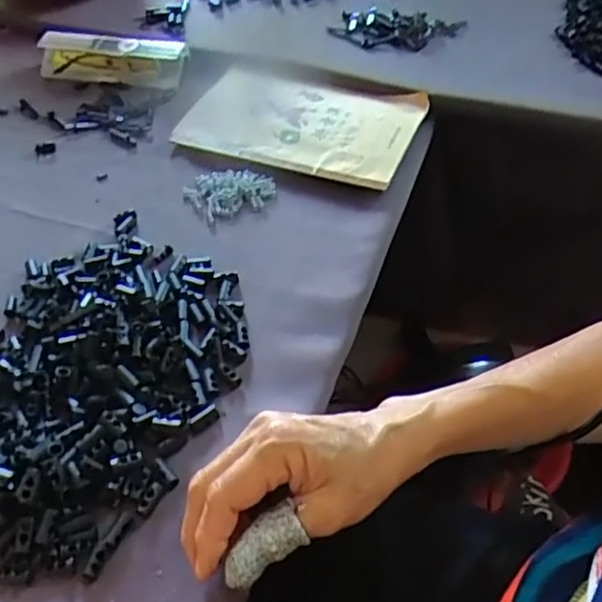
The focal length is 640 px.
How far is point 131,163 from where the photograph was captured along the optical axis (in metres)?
0.586

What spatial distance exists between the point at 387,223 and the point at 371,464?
253mm

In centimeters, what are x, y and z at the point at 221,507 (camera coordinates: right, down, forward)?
(-3.8, 9.8, 30.5)

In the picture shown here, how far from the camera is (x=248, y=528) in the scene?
315 millimetres

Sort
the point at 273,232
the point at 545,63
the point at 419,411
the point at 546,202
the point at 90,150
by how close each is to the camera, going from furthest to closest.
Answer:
the point at 545,63 → the point at 546,202 → the point at 90,150 → the point at 273,232 → the point at 419,411

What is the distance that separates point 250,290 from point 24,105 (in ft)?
1.229

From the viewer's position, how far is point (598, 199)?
699 millimetres

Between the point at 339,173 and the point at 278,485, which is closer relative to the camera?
the point at 278,485

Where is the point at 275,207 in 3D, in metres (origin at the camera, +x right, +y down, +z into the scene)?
(-0.021, -0.078, 0.542)

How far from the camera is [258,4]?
0.771m

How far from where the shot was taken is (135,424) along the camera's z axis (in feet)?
1.260

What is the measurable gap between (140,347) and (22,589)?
0.492 feet

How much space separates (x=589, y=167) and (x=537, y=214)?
7.1 cm

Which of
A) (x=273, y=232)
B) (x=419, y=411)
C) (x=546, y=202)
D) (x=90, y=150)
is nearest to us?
(x=419, y=411)

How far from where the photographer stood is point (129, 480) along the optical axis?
0.364 meters

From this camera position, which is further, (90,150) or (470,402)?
(90,150)

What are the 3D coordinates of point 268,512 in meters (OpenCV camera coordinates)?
(-0.016, 0.105, 0.319)

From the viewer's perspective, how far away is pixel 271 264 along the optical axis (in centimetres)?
49.4

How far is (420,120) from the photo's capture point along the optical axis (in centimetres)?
61.7

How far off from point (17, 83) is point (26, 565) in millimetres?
535

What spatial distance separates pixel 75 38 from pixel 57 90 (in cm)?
5.6

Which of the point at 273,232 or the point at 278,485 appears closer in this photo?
the point at 278,485

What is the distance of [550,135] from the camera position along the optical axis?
666 millimetres
